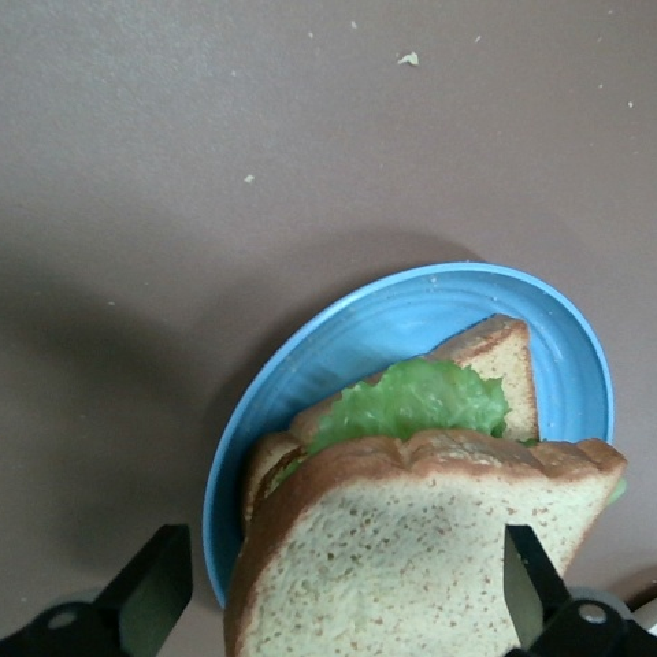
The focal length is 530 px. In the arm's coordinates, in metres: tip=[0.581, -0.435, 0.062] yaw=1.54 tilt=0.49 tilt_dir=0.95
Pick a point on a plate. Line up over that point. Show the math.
Plate: pixel (409, 311)
Going straight down, the gripper lands at: (346, 531)
Offset right in the picture ~ 0.052 m
Offset up in the picture ~ 0.049 m
Picture right, in the arm's axes = (cos(yaw), sin(yaw)) = (cos(1.54), sin(1.54)) = (0.031, 1.000)
Picture up, in the arm's axes = (-sin(yaw), cos(yaw)) = (-1.000, 0.031)
Move = offset right * picture right + offset up * picture up = 0.052 * (0.031, 1.000) + 0.049 * (-1.000, 0.031) = (-0.047, 0.054) m
Target = tip + move = (0.581, -0.435) + (-0.047, 0.054) = (0.534, -0.381) m
Distance to move = sqrt((-0.047)**2 + 0.054**2) = 0.072 m
Already lined up (within 0.02 m)? 0.072 >= 0.02, so no
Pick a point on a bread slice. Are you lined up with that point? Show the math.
Bread slice: pixel (372, 553)
Going straight down, the gripper lands at: (346, 531)
Offset right in the picture ~ 0.008 m
Offset up in the picture ~ -0.012 m
Picture right, in the arm's axes = (cos(yaw), sin(yaw)) = (cos(1.54), sin(1.54)) = (0.031, 1.000)
Picture up, in the arm's axes = (-sin(yaw), cos(yaw)) = (-1.000, 0.031)
Move = offset right * picture right + offset up * picture up = 0.008 * (0.031, 1.000) + (-0.012) * (-1.000, 0.031) = (0.012, 0.008) m
Target = tip + move = (0.581, -0.435) + (0.012, 0.008) = (0.593, -0.427) m
Distance to move = sqrt(0.012**2 + 0.008**2) = 0.014 m
Lined up (within 0.02 m)? 0.014 < 0.02, so yes
